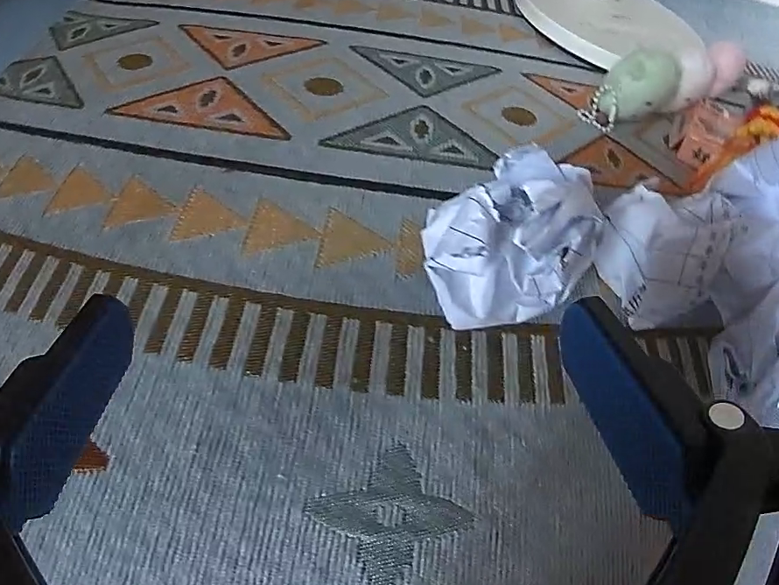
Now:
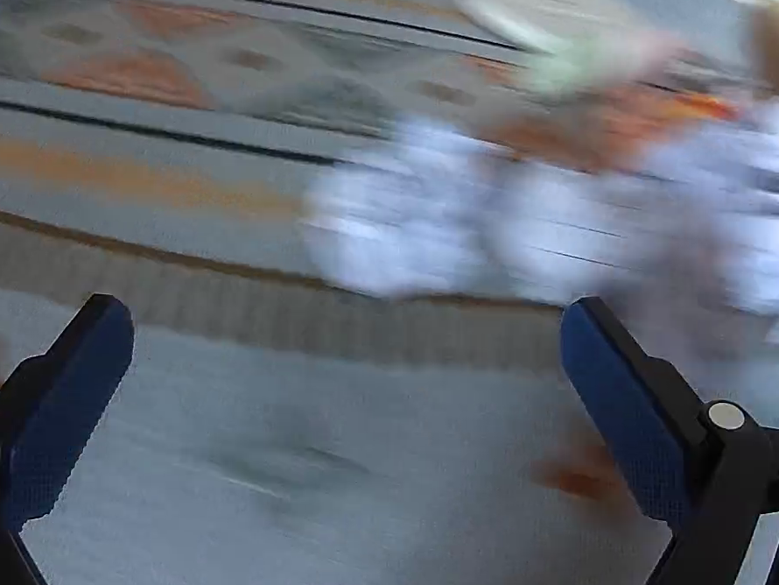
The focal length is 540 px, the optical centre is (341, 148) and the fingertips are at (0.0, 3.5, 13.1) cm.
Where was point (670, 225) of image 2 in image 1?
[740, 242]
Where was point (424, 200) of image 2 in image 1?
[506, 227]
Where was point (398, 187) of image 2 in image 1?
[482, 215]
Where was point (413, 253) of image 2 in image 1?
[498, 282]
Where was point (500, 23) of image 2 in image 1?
[562, 41]
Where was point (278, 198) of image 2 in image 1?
[358, 230]
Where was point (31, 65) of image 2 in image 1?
[92, 94]
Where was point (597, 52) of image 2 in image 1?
[658, 67]
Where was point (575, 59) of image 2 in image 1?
[642, 77]
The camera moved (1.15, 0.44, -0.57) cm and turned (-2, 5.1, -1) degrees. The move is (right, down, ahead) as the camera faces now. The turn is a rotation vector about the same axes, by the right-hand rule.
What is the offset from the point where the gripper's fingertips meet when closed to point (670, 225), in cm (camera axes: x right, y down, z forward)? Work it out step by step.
Same point in image 1: (740, 242)
Lens distortion: too large to triangulate
Estimated depth ≈ 18.8 cm
Right of the camera ≈ 13.3 cm
Down from the camera ≈ 3.1 cm
From the fingertips = (right, down, depth) - fingertips = (13.3, 3.1, 18.8) - (0.0, 3.5, 13.1) = (13.3, -0.4, 5.7) cm
Between the fingers? no
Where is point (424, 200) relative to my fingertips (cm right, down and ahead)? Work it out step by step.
Same point in image 1: (506, 227)
Lens distortion: too large to triangulate
Estimated depth ≈ 16.2 cm
Right of the camera = (x - centre x) · depth / focal length = (424 - 341) · 16.2 / 540 = 2.5 cm
Down from the camera = (y - centre y) · depth / focal length = (200 - 148) · 16.2 / 540 = 1.6 cm
From the fingertips = (right, down, depth) - fingertips = (2.5, 1.6, 16.2) - (0.0, 3.5, 13.1) = (2.5, -1.9, 3.1) cm
Between the fingers? no
